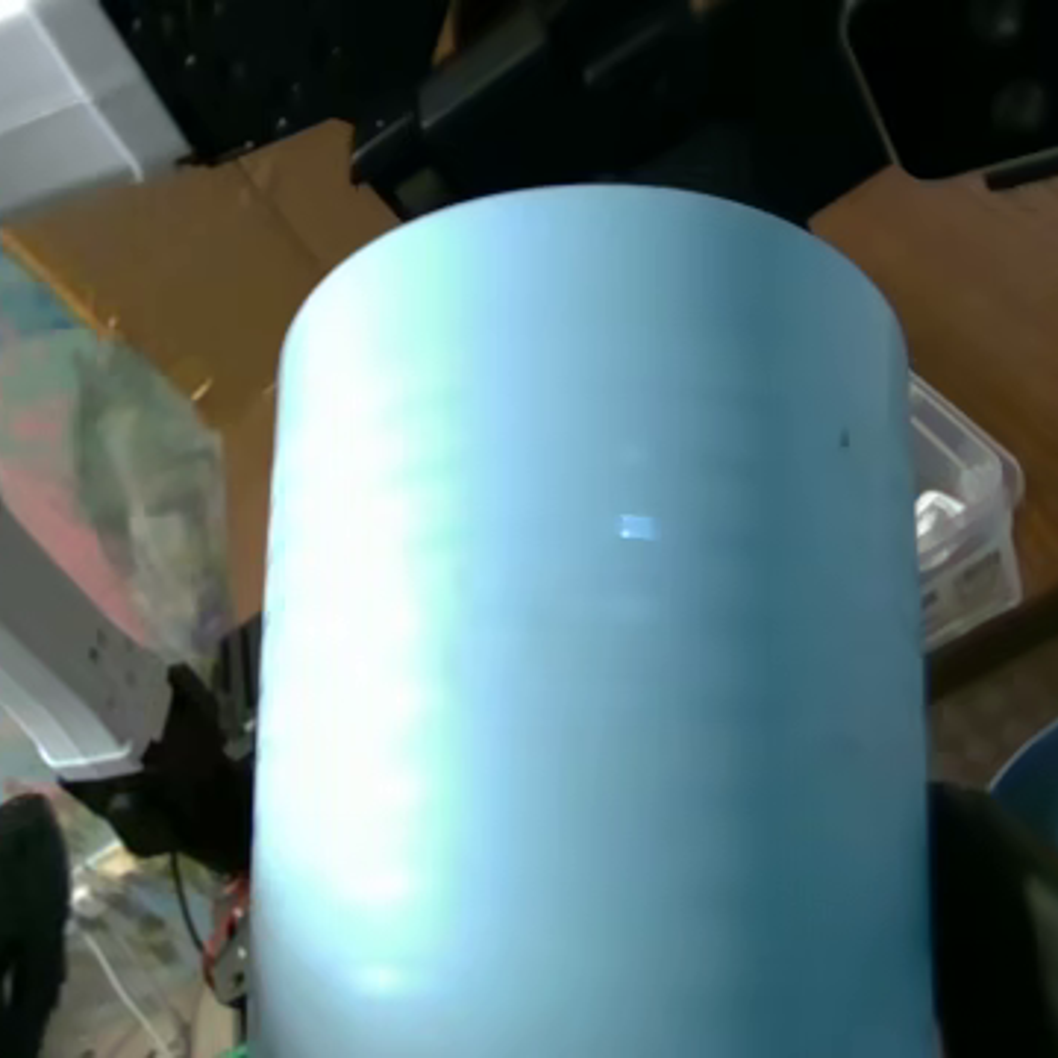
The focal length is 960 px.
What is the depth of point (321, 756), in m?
0.08
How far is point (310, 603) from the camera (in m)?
0.09
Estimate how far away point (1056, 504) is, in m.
0.48
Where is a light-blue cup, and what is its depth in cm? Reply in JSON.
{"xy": [595, 730], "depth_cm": 7.0}
